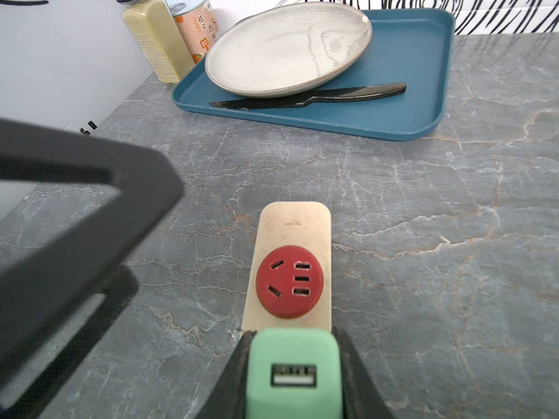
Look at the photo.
Query: The blue tray @ (x=411, y=90) vs the power strip @ (x=293, y=224), which is nearer the lens?
Result: power strip
Query: I'm wondering how far the green charger @ (x=293, y=376) is from the spot at (x=320, y=104). [mm] Leave out the unit.
Result: 238
Query: Estimate the camera's range to the spot at (x=320, y=104). [mm] Leave out the unit.
Result: 248
